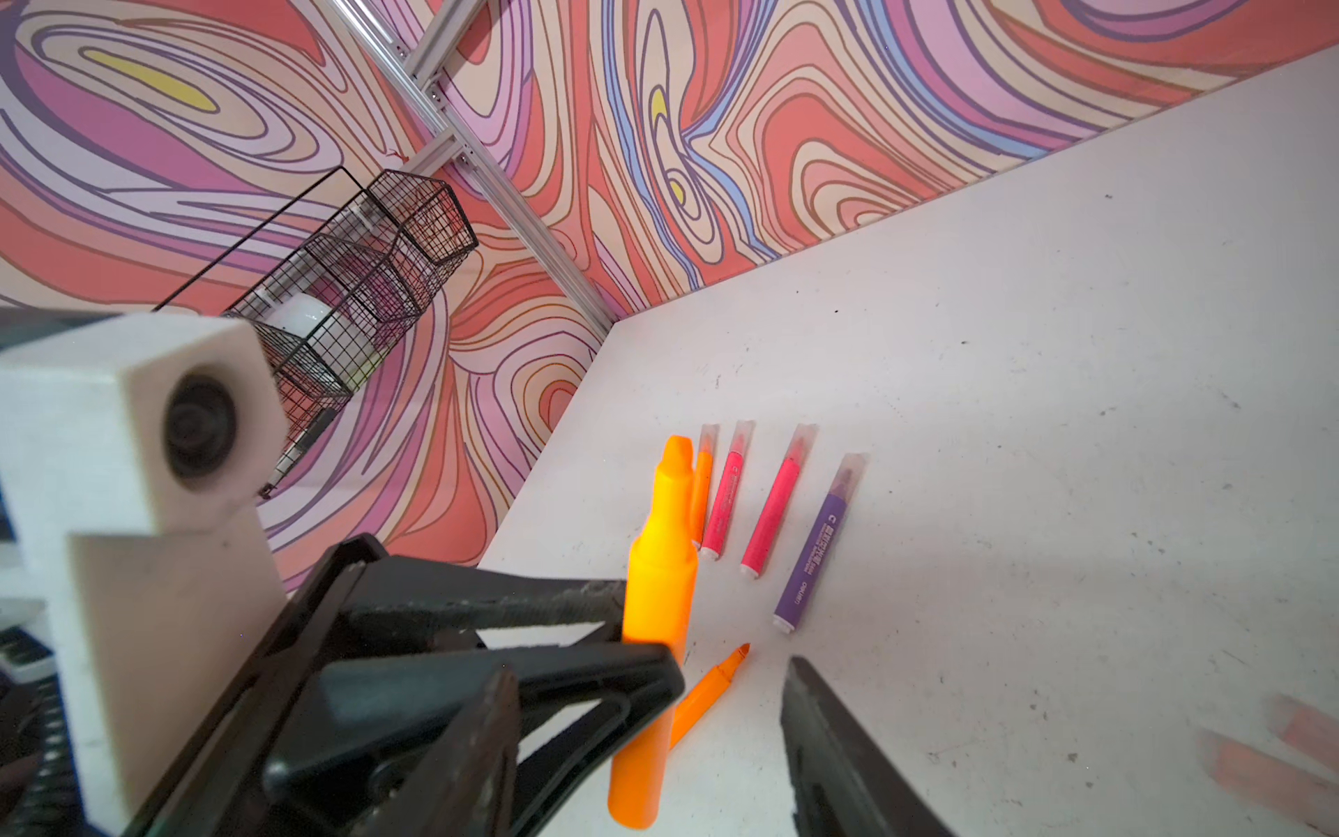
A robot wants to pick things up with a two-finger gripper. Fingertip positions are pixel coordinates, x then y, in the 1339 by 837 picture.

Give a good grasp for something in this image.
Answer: [[755, 503], [808, 506]]

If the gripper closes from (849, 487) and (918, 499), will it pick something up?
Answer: No

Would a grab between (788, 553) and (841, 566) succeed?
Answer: Yes

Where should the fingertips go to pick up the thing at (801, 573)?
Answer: [[803, 530], [847, 543]]

